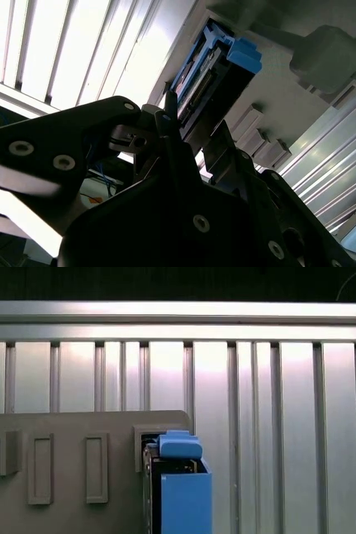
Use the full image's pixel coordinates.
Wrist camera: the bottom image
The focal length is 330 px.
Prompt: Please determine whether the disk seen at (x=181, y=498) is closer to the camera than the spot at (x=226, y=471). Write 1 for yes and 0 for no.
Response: 1

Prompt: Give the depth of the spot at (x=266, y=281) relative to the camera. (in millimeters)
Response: 1199 mm.

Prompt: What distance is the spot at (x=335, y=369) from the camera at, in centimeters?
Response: 31.2 cm.

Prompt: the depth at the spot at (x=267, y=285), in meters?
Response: 1.198 m.

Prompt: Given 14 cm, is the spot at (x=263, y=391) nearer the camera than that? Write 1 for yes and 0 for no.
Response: 0

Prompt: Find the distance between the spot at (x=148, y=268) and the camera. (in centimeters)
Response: 115.7 cm.

